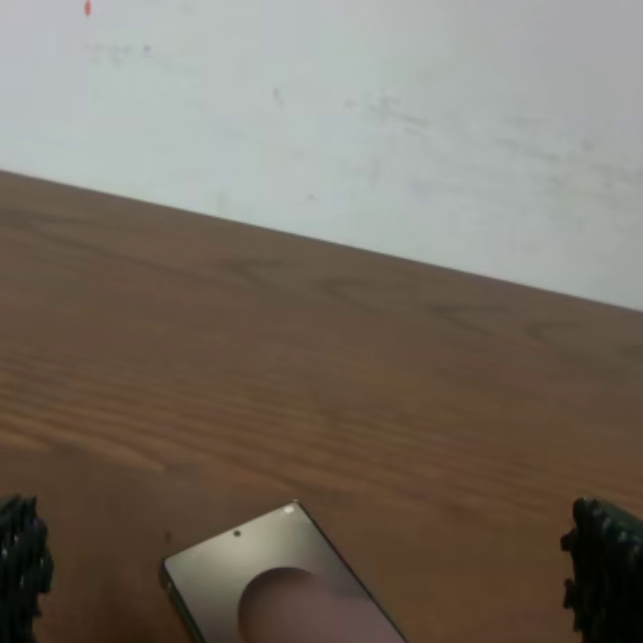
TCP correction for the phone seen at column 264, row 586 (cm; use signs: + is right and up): (-2.6, -14.6)
